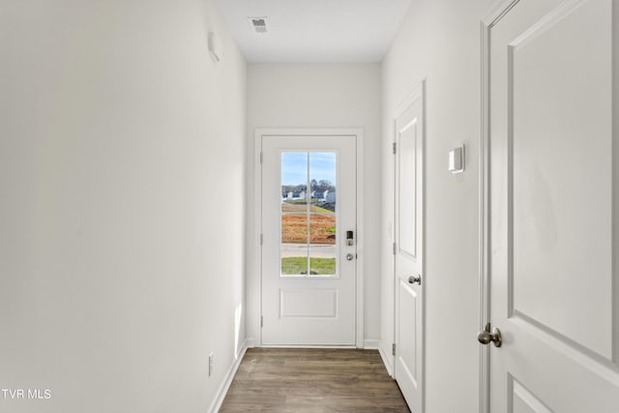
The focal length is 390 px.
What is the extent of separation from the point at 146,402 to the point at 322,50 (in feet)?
9.49

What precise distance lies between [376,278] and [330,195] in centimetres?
88

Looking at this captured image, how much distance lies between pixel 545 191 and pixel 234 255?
2424 mm

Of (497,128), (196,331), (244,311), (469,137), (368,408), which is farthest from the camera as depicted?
(244,311)

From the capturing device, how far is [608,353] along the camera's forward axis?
2.72 ft

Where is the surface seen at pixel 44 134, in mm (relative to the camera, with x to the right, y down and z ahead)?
(-620, -168, 904)

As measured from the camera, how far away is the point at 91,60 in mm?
1092

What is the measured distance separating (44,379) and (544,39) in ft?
5.09

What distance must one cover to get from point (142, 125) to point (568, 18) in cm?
137

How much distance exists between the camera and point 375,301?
3594mm

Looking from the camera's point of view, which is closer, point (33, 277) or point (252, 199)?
point (33, 277)

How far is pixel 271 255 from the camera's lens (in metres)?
3.61

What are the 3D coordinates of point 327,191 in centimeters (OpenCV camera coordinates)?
(17, -14, 359)

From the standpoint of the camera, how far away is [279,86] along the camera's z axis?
3.60m

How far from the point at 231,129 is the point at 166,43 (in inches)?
52.0

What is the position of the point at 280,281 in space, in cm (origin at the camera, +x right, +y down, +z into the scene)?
(-27, 71, 361)

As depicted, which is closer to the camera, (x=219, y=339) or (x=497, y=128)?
(x=497, y=128)

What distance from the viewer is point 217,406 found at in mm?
2492

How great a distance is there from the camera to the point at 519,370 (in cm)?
118

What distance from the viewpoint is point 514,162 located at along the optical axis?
1.22 meters

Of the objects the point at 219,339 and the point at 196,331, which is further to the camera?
the point at 219,339

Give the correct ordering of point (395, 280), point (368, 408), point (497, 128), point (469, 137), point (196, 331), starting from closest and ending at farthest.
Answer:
point (497, 128) < point (469, 137) < point (196, 331) < point (368, 408) < point (395, 280)

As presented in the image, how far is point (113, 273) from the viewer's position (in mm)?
1223
